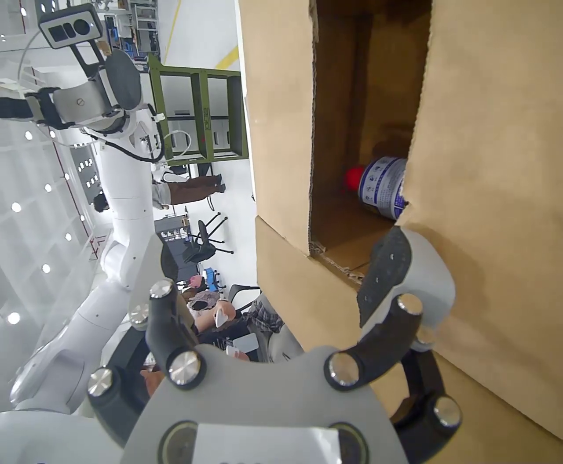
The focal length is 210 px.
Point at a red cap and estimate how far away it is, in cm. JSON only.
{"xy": [354, 177], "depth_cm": 25.4}
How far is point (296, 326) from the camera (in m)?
0.24
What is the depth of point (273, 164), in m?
0.20
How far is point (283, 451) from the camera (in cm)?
4.3
